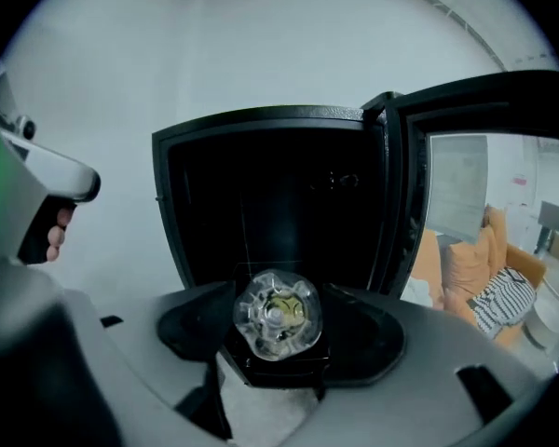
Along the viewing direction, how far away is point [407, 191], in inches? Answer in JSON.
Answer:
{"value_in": 5.1}
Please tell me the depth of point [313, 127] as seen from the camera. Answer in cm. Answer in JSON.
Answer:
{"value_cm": 16.0}
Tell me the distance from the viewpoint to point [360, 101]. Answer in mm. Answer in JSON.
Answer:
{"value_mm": 390}
